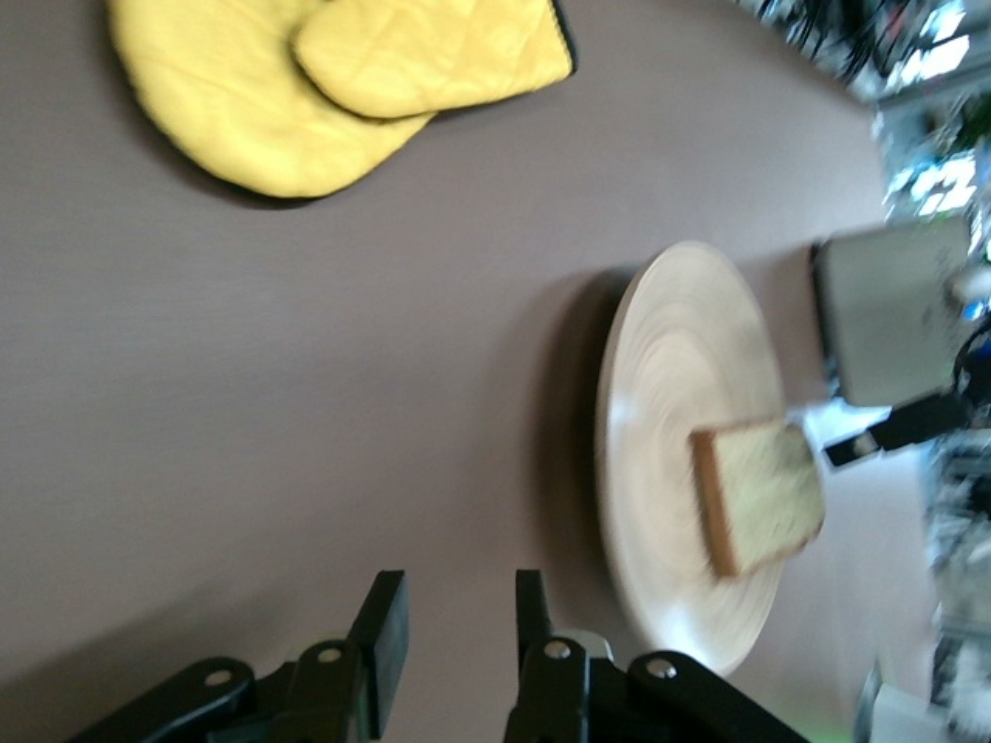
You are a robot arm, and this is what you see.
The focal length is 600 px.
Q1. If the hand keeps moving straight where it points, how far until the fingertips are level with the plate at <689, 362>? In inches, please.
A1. For the fingertips to be even with the plate at <689, 362>, the arm must advance 11.1 in.

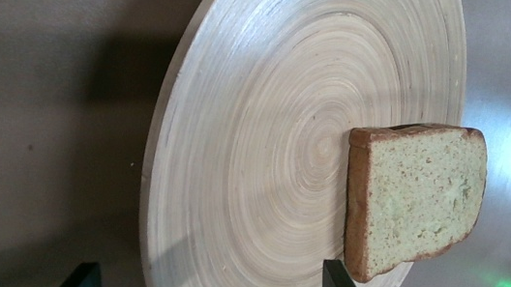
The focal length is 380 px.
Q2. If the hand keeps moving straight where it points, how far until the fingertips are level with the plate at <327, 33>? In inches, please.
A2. For the fingertips to be even with the plate at <327, 33>, the arm must advance 2.9 in.

